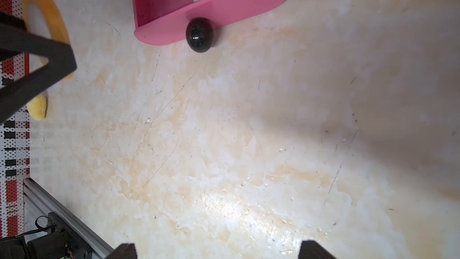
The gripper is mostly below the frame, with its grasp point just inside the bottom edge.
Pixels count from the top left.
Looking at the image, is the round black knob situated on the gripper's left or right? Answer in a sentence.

To line up with the round black knob, the gripper must shift left.

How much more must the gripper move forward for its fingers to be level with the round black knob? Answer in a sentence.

Along where the gripper points, the separation between its tips and the round black knob is 15.8 centimeters.

